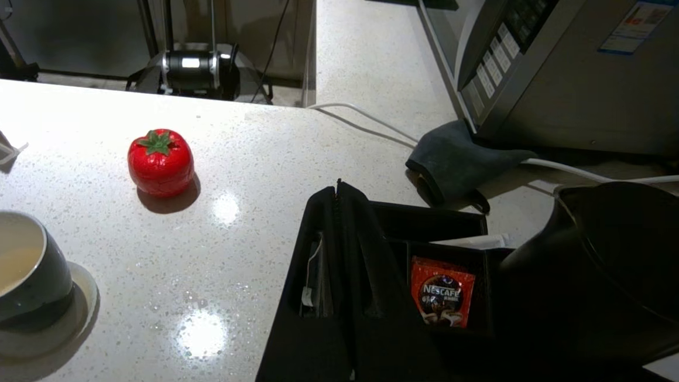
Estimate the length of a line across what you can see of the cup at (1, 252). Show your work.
Physical size ≈ 10.1 cm
Edges: (1, 211), (1, 330)
Size in pixels = 330 - 211 = 119 px
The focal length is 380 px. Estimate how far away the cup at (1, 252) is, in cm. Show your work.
Distance from the camera = focal length × physical size / size in pixels = 380 × 10.1 / 119 = 32.3 cm
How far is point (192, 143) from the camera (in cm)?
52.5
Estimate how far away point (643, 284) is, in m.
0.259
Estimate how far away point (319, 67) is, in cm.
65.6
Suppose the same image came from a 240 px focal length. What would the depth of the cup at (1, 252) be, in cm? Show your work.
Distance from the camera = focal length × physical size / size in pixels = 240 × 10.1 / 119 = 20.4 cm
